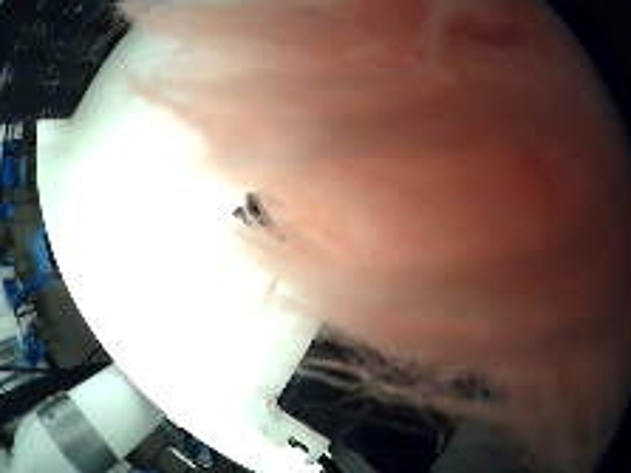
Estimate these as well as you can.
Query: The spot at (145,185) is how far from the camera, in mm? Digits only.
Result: 97
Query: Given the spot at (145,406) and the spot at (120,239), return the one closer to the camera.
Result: spot at (120,239)
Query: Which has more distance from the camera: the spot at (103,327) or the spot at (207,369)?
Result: spot at (103,327)
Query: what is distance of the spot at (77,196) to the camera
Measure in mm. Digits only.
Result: 114
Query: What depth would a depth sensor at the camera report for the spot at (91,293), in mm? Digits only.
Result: 122
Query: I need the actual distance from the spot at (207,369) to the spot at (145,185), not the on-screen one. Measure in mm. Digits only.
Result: 119
